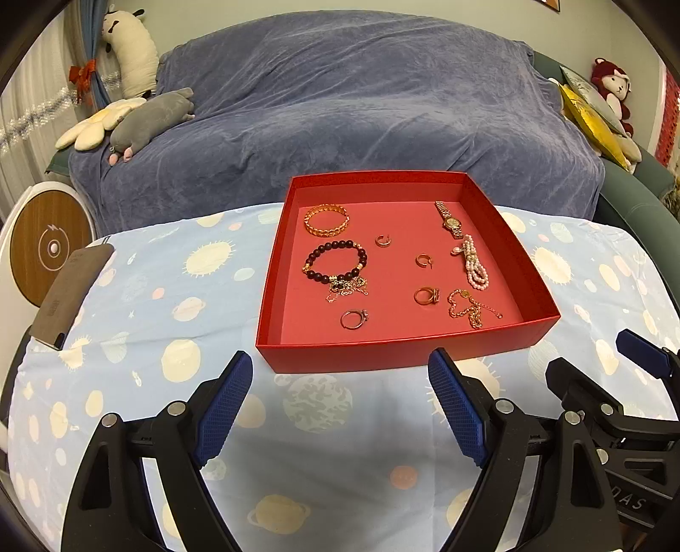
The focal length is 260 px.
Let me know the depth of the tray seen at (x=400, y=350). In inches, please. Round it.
7 in
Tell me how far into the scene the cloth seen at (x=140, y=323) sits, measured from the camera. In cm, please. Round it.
23 cm
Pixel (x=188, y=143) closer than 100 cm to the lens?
yes
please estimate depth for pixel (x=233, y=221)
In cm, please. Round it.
34 cm
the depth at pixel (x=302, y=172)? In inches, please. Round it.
28 in
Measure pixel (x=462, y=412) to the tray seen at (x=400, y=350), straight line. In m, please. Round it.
0.10 m
